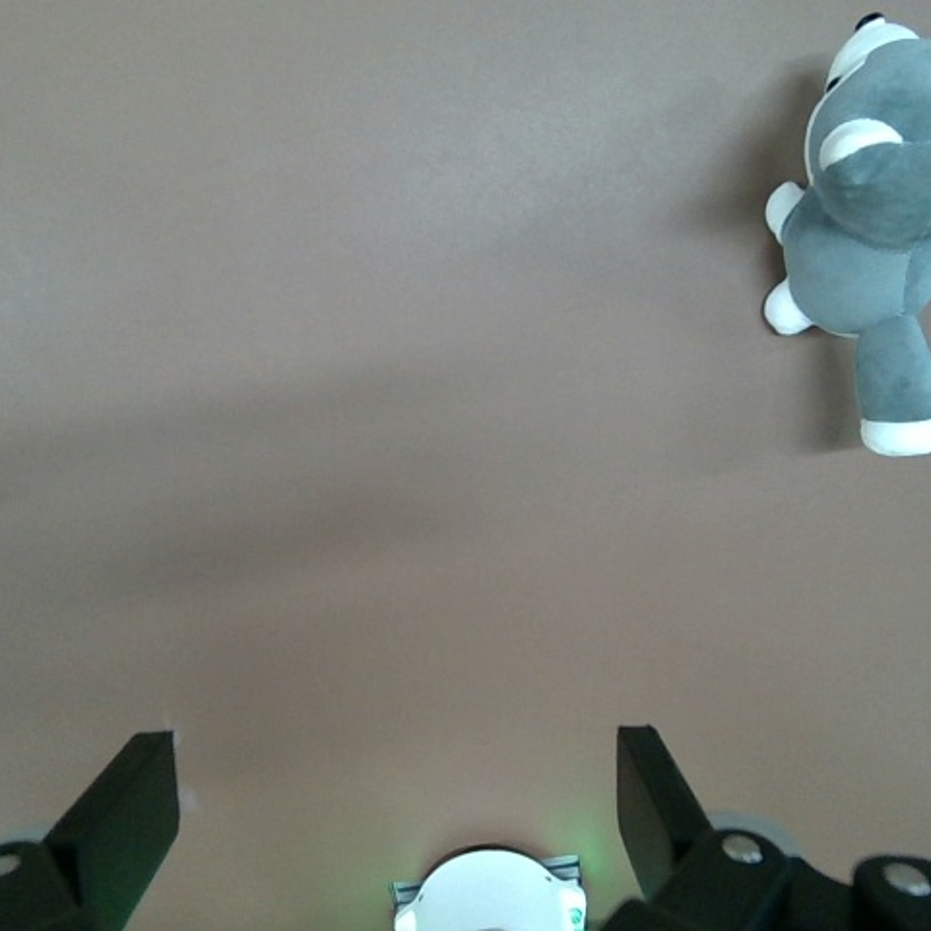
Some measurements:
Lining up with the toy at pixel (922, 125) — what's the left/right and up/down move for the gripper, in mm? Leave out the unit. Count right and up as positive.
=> (274, 218)
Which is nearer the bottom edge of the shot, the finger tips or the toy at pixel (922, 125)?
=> the finger tips
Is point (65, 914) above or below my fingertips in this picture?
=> below
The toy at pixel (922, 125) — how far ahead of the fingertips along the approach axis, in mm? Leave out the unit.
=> 268
